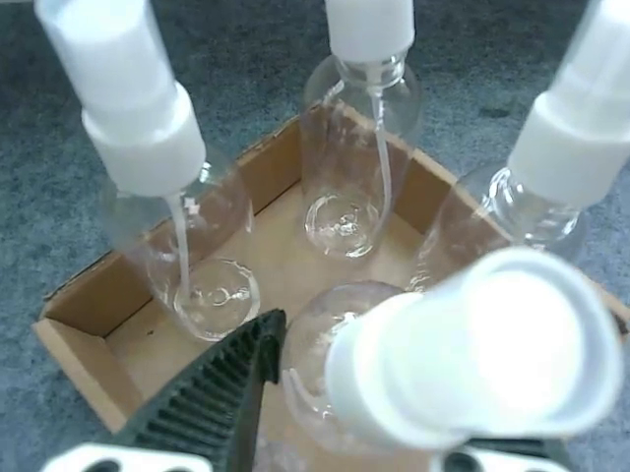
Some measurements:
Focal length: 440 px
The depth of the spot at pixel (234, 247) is 0.133 m.
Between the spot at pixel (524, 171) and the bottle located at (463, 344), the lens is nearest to the bottle located at (463, 344).
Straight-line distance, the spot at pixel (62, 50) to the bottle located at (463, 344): 0.078 m.
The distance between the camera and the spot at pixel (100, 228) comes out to 0.211 m.
